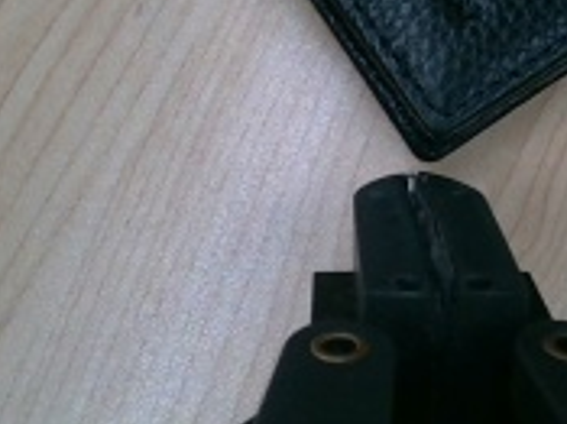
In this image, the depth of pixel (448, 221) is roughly 8.7 centimeters.
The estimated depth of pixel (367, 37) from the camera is 11.1 centimeters.
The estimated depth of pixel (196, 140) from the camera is 12.2 centimeters.
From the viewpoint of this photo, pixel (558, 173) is 11.5 centimeters away.
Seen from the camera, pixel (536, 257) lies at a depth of 11.4 centimeters.
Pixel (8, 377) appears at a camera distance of 12.0 centimeters.
